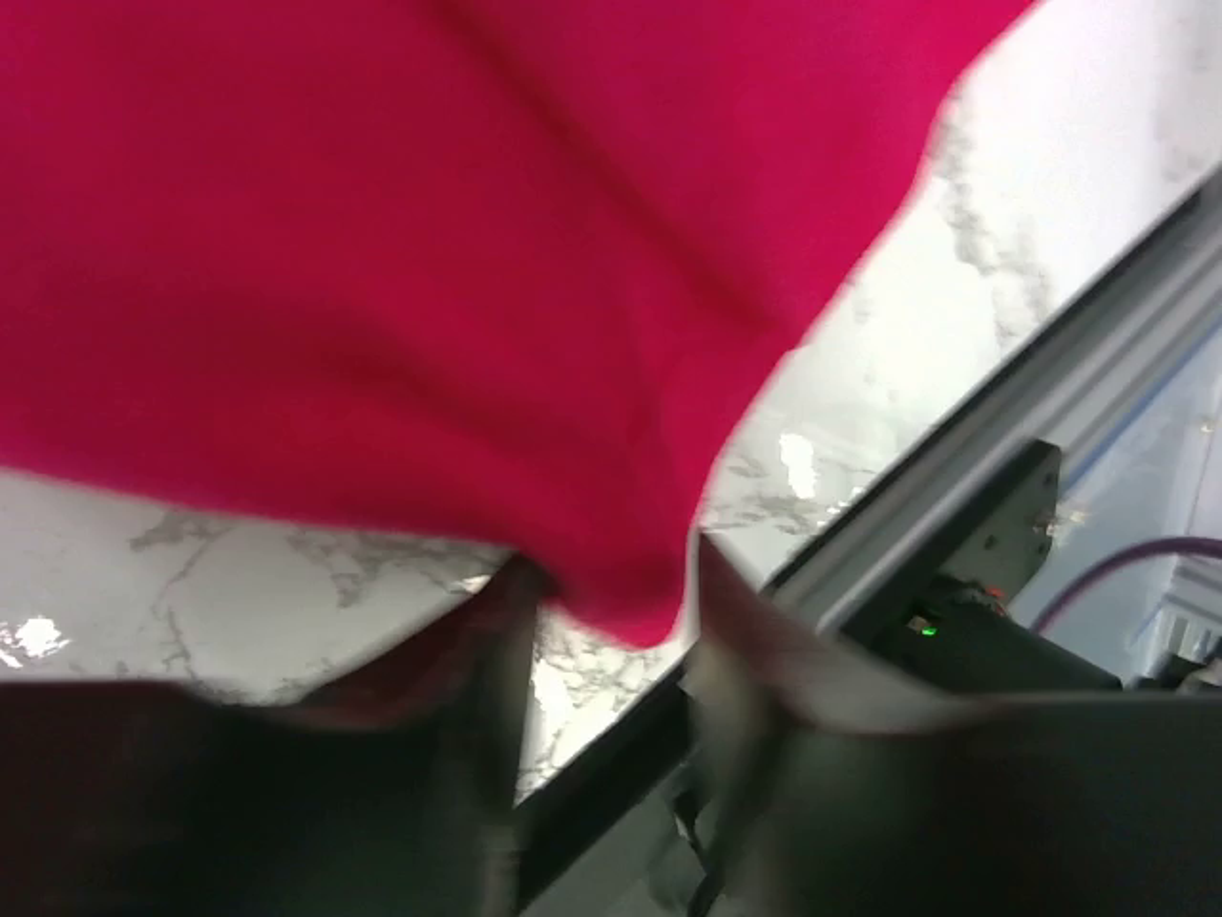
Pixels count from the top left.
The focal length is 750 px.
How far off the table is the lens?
about 4.5 inches
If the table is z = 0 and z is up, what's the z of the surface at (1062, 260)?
about 0.0 inches
